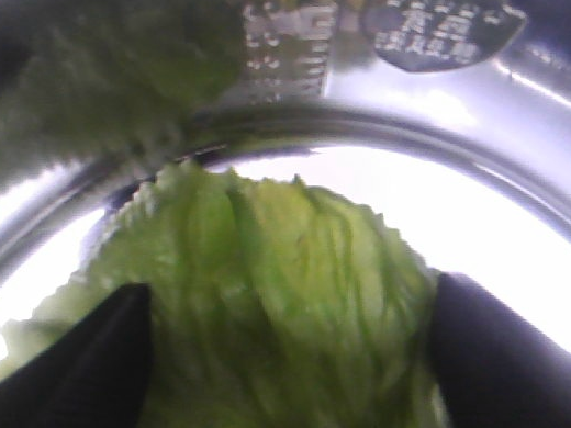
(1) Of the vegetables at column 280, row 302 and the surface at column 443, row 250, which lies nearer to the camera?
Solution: vegetables at column 280, row 302
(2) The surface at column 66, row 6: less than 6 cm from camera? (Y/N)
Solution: N
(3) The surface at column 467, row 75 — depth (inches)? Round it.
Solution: 5
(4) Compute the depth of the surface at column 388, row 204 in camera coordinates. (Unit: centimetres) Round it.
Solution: 14
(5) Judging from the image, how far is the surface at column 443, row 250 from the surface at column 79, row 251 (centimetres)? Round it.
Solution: 9
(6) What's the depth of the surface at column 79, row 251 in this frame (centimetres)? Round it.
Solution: 14
